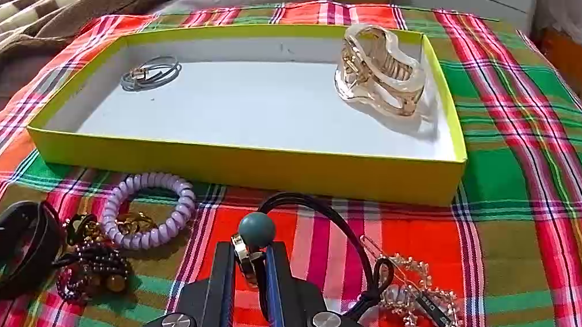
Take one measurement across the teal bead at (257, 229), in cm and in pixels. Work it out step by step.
Real span ≈ 1.2 cm
Endpoints: (242, 240), (272, 220)
Apparent span = sqrt((272 - 242)^2 + (240 - 220)^2) = 36 px
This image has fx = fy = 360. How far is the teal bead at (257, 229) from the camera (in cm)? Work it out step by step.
Depth = focal length * real span / apparent span = 360 * 1.2 / 36 = 12.0 cm
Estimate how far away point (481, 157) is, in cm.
18.5
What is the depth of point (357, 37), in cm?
24.0
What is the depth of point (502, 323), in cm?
11.6
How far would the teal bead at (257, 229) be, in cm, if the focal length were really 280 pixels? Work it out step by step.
Depth = focal length * real span / apparent span = 280 * 1.2 / 36 = 9.3 cm
